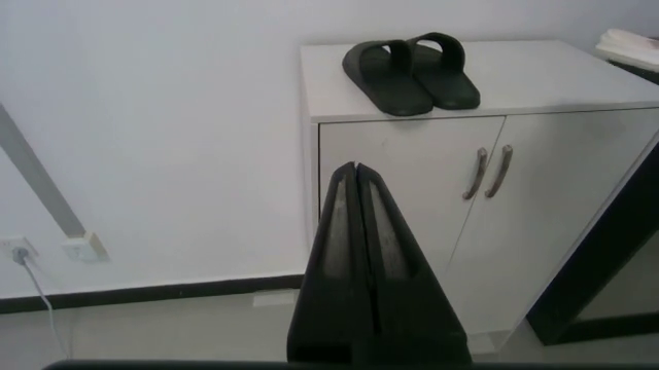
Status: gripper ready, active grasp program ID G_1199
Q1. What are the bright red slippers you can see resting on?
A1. The slippers are actually dark, nearly black, and they are resting on top of a white cabinet.

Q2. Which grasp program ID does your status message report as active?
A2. The active grasp program ID is G_1199.

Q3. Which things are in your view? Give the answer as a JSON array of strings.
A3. ["pair of slippers", "cabinet", "door handles", "wall", "floor", "baseboard", "wall socket", "plug with cable", "gripper"]

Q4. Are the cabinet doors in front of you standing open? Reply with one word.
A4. No

Q5. how far away is the handle at (479, 173) from the point at (153, 194)
Roughly is fine. Write numbers in words.
A5. Fifty-seven centimetres.

Q6. The handle at (479, 173) — depth? Roughly is fine. Write numbers in words.
A6. Thirty-nine centimetres.

